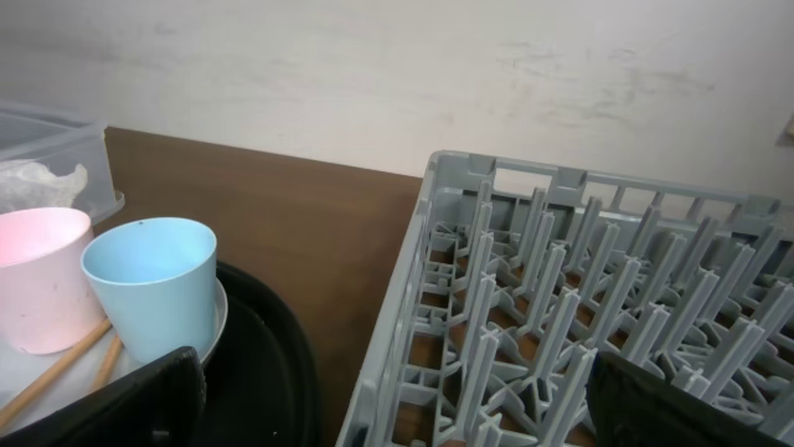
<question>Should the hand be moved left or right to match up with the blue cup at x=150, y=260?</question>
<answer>Left.</answer>
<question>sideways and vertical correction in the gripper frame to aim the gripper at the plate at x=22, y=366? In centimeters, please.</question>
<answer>25.7 cm left / 13.5 cm down.</answer>
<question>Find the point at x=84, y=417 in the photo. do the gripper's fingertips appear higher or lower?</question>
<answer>Higher.</answer>
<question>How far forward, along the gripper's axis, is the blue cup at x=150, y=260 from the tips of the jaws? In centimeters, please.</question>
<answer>Around 19.2 cm.</answer>
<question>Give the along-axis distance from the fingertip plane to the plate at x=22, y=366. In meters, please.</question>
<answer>Around 0.136 m.</answer>
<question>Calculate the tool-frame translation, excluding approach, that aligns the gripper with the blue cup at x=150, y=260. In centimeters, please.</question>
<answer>18.6 cm left / 8.1 cm down.</answer>
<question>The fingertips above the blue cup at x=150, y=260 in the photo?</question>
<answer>No.</answer>
